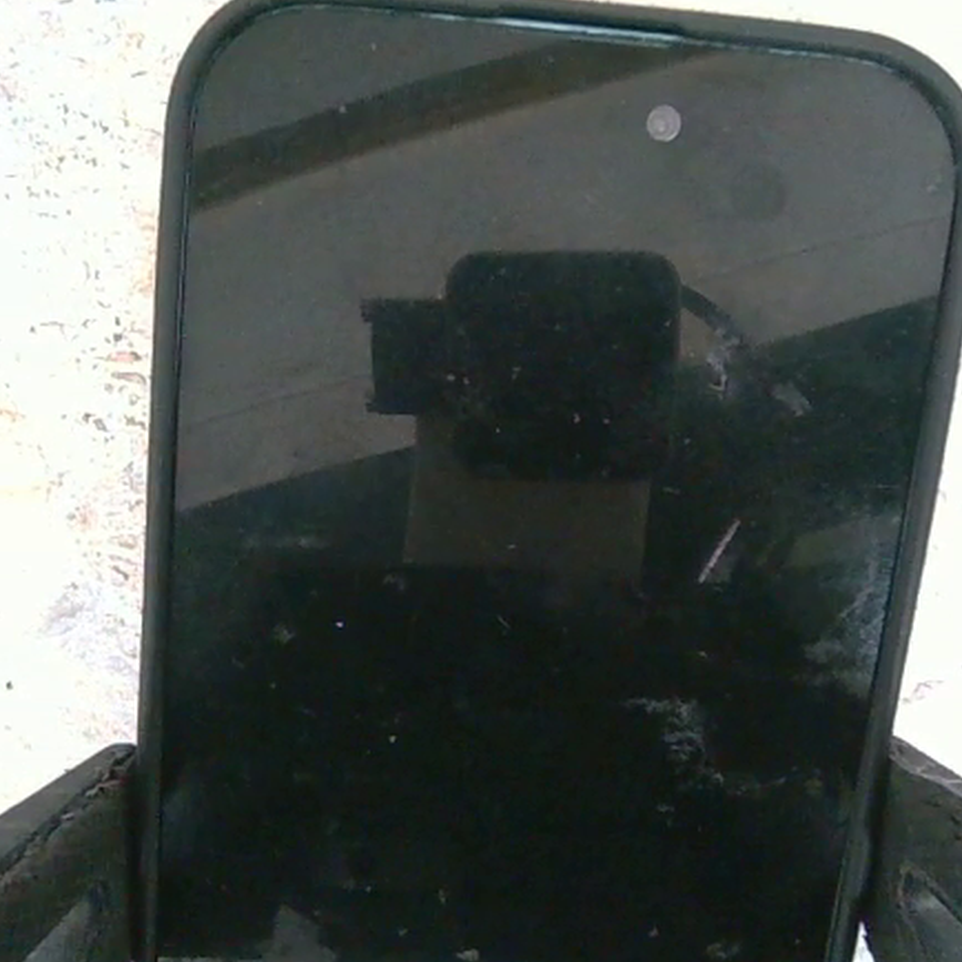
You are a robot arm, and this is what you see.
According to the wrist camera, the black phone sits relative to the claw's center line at 0.03 m up.
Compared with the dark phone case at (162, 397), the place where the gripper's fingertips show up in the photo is lower.
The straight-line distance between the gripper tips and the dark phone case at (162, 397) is 0.05 m.
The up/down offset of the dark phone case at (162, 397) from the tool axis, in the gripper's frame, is 0.04 m up.
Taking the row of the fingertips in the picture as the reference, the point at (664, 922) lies below it.
